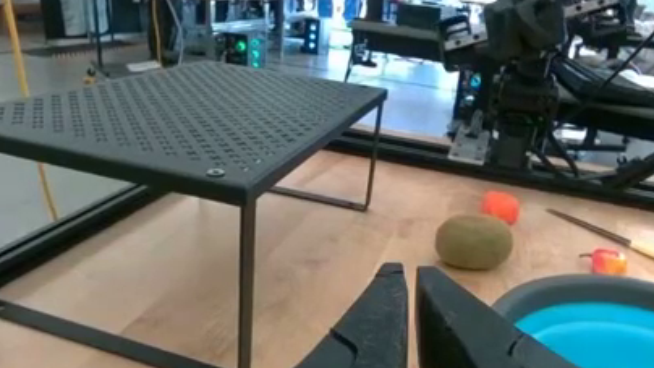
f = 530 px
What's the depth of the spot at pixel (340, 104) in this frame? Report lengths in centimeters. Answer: 46.6 centimeters
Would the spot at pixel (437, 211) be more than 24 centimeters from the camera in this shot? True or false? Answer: True
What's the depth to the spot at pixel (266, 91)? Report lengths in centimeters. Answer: 48.2 centimeters
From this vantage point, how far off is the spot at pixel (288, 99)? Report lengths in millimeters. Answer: 455 millimeters
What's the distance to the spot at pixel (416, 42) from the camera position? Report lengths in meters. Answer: 1.184 meters
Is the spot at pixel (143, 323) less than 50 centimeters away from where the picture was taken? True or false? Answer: True
